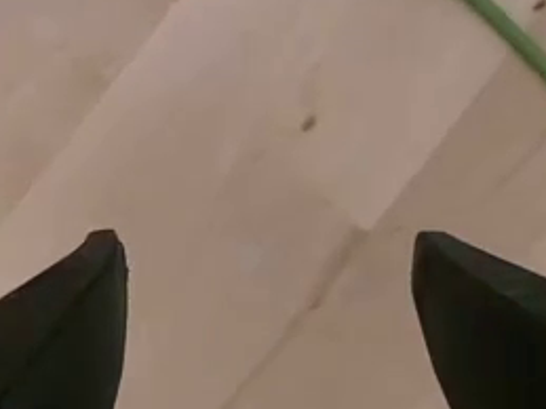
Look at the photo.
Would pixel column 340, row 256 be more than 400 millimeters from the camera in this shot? No.
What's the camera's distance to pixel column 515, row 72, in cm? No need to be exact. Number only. 22
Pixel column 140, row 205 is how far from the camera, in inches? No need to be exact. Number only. 8
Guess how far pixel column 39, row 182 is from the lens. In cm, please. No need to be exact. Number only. 20
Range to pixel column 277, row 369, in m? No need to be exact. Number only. 0.22
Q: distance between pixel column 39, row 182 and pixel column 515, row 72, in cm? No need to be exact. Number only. 15
